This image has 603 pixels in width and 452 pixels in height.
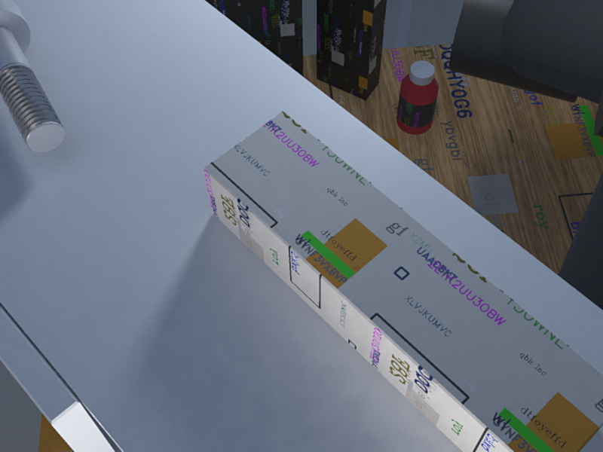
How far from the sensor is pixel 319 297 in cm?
33.9

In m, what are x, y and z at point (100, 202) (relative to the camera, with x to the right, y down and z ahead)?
(-0.098, -0.012, 0.389)

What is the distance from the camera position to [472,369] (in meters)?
0.300

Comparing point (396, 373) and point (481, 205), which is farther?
point (481, 205)

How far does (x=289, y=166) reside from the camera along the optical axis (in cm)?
35.2

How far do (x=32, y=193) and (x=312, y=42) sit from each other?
1930 mm

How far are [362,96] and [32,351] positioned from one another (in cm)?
81.1

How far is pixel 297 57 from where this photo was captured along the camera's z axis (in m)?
1.032

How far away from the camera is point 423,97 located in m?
1.009

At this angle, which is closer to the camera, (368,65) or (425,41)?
(368,65)

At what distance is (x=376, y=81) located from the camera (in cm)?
110.4

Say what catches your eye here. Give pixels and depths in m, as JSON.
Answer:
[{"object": "bolt", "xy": [25, 85], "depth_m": 0.394}]

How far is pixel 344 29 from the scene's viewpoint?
3.332 feet

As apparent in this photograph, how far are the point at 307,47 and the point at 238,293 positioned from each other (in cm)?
195.3

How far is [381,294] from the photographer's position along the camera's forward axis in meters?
0.318

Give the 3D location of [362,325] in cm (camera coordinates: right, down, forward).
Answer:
(2.5, 4.0, 32.0)

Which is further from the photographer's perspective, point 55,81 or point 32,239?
point 55,81

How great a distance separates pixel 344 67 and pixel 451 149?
0.180m
